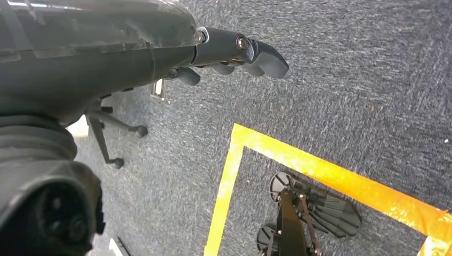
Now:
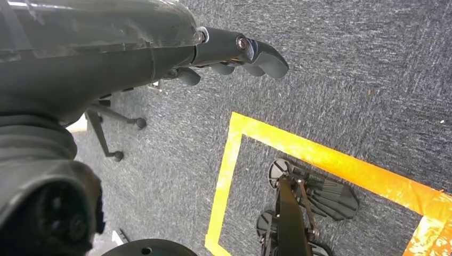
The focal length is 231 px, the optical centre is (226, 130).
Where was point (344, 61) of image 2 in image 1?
[347, 76]
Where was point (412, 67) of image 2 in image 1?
[415, 85]
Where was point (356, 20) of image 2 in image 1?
[359, 36]
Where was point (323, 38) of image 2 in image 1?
[326, 53]
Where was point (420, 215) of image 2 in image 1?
[425, 235]
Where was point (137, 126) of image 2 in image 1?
[138, 133]
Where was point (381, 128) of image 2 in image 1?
[384, 145]
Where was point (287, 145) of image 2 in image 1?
[288, 158]
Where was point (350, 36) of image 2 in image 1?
[354, 52]
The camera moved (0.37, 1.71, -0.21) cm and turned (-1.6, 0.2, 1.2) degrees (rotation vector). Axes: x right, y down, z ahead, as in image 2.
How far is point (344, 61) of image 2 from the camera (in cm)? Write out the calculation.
Match in image 1: (347, 76)
Lens distortion: small
Without the rotation = (347, 76) rotated by (1.6, -0.2, -1.2) degrees = (346, 67)
Disparity in y = 67 − 61 = 6 px, too small to triangulate
Estimated depth ≈ 56.8 cm
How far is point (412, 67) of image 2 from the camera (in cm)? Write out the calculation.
Match in image 1: (415, 85)
Lens distortion: small
Without the rotation = (415, 85) rotated by (1.6, -0.2, -1.2) degrees = (414, 74)
Disparity in y = 74 − 67 = 7 px, too small to triangulate
Estimated depth ≈ 49.0 cm
